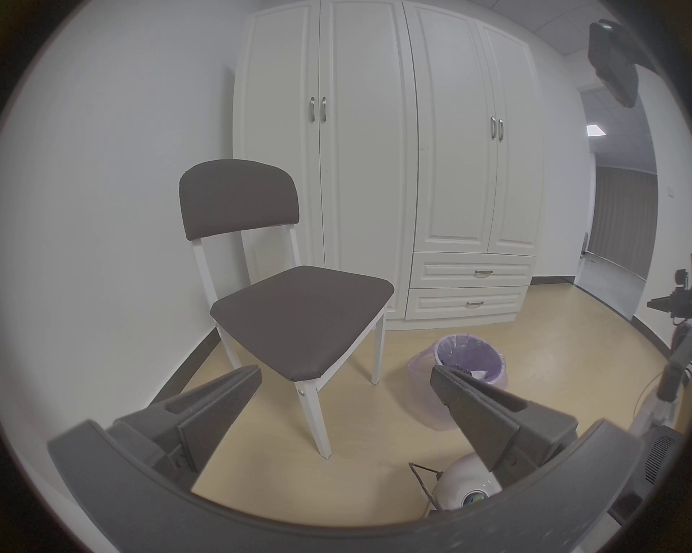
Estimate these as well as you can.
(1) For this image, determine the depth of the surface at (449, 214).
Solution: 73.3 cm or so.
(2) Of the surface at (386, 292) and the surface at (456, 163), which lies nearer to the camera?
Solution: The surface at (386, 292), it seems.
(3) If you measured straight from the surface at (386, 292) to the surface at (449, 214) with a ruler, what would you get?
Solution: approx 54.1 cm
